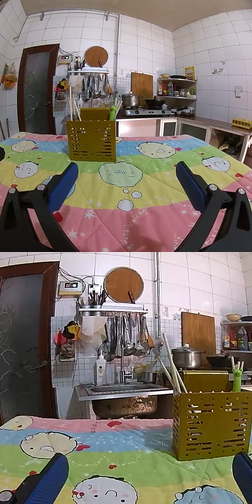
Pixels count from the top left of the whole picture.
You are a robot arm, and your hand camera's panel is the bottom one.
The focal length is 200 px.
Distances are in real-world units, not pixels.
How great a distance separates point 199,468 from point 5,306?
72.06 inches

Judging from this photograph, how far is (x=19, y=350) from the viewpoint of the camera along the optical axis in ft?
4.959

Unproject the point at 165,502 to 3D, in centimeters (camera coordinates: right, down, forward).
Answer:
(4.8, 16.2, 22.0)

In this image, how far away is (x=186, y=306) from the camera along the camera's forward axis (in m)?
1.899

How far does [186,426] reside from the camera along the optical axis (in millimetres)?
334

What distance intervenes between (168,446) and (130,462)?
0.103 metres

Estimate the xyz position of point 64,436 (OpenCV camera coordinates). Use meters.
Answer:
(-0.155, 0.140, 0.462)

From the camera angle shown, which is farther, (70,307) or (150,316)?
(150,316)

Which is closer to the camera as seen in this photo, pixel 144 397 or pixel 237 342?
pixel 144 397

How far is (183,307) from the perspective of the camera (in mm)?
1889

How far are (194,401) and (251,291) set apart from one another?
101.35 inches

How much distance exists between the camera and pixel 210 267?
1971mm

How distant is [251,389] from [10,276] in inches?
93.10

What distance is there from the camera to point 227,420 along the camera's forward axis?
327 millimetres

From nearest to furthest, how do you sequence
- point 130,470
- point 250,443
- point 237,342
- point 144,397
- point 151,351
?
1. point 130,470
2. point 250,443
3. point 144,397
4. point 151,351
5. point 237,342

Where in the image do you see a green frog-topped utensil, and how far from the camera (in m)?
(237,378), 0.375 m

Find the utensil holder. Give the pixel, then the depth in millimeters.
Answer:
(212,426), 330 millimeters

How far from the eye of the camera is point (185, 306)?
6.212 ft

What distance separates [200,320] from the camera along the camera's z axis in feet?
6.350
